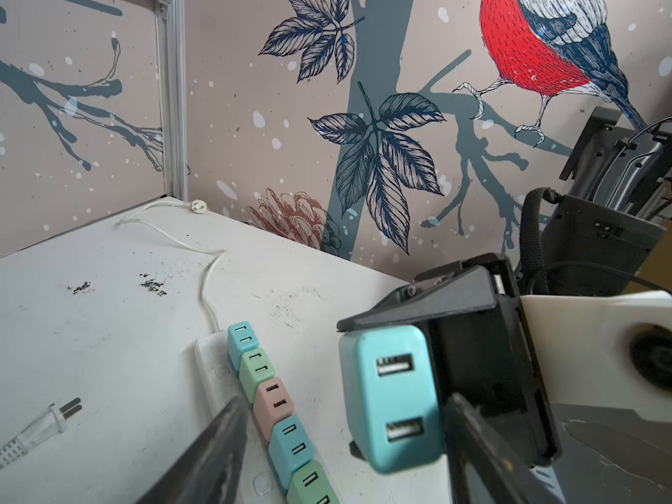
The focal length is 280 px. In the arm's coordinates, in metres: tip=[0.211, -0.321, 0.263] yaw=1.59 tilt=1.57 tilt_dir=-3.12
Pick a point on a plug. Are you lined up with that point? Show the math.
Plug: pixel (389, 393)
Going straight down, the gripper lands at: (342, 409)
Offset right in the image ≈ 0.014 m
Offset up in the image ≈ 0.001 m
Image right, in the arm's axes = (cos(yaw), sin(yaw)) = (cos(1.59), sin(1.59)) = (-0.019, 1.000)
Image up, in the arm's axes = (-sin(yaw), cos(yaw)) = (-1.000, -0.019)
Move = offset right × image right + offset up × image up = 0.014 × (-0.019, 1.000) + 0.001 × (-1.000, -0.019) = (-0.001, 0.014) m
Target = tip + move = (0.211, -0.321) + (-0.001, 0.014) = (0.210, -0.307) m
Length of the move = √((-0.001)² + 0.014²) = 0.014 m
Lined up (within 0.02 m)? 0.014 < 0.02, so yes
